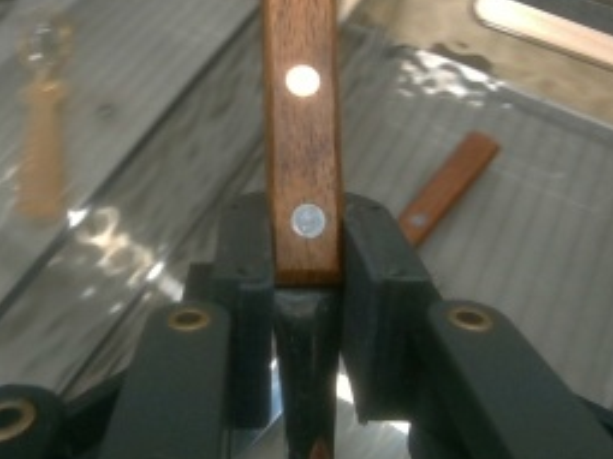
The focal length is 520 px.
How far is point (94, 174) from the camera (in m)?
0.26
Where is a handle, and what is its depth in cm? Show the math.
Position in the image: (308, 114)
Endpoints: (264, 99), (334, 97)
Size in the image = sqrt((334 - 264)^2 + (99 - 97)^2) = 70 px
Real size ≈ 1.1 cm
Depth = focal length * real size / size in the image = 520 * 1.1 / 70 = 8.2 cm
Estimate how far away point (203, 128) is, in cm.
20.7
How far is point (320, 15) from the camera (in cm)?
8.3
